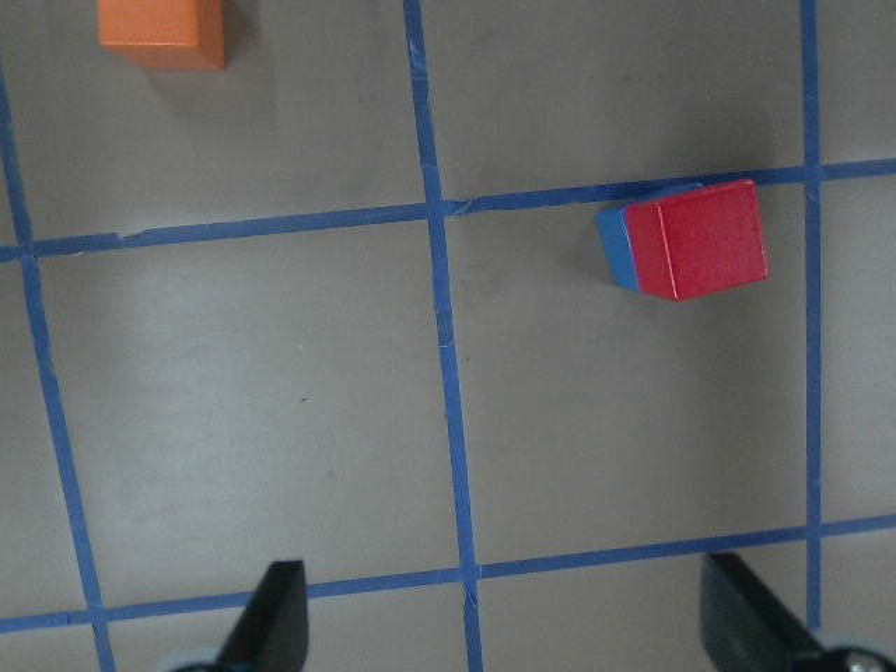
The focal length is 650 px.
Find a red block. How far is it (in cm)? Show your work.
Location: (697, 244)
Opposite edges: (634, 256), (760, 229)
Span in pixels = √((760 - 634)² + (256 - 229)²) = 129 px
Real span ≈ 6.2 cm
Distance = focal length × real span / span in pixels = 650 × 6.2 / 129 = 31.2 cm
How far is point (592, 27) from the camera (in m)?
0.38
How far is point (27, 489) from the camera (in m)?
0.41
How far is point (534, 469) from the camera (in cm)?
42.6
